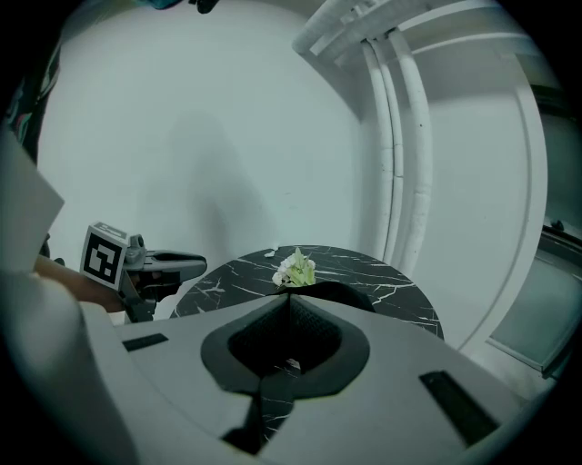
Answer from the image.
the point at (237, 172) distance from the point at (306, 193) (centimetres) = 38.6
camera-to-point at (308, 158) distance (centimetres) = 71.7
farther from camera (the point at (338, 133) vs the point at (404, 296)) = point at (338, 133)
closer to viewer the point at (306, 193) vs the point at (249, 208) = point at (249, 208)
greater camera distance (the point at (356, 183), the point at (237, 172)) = point at (356, 183)
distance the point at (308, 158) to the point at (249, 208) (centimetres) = 43.1
